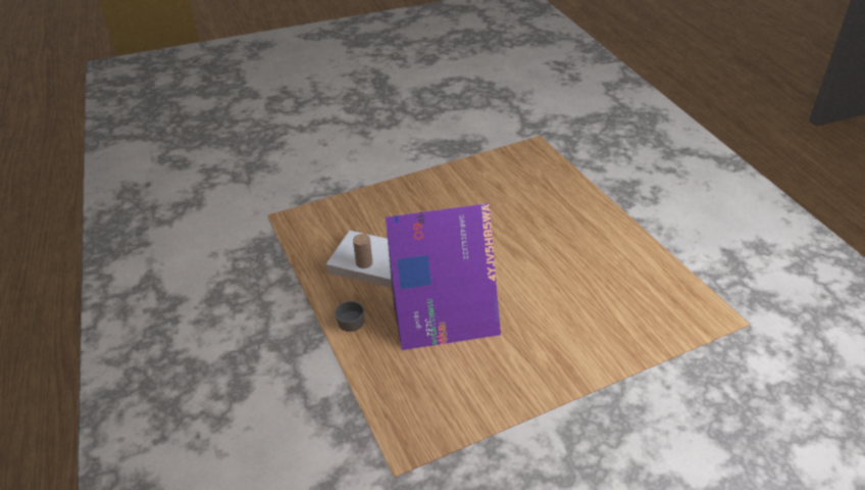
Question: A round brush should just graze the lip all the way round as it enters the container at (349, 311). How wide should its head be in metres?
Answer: 0.028

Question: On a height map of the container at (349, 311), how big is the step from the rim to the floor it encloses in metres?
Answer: 0.013

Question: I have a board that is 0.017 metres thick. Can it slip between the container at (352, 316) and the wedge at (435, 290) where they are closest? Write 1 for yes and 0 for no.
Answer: 1

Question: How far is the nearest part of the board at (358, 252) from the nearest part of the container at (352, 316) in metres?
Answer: 0.047

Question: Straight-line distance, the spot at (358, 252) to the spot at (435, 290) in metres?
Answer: 0.116

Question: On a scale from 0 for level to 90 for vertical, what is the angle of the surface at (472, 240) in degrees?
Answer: 63

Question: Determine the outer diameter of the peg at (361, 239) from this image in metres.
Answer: 0.020

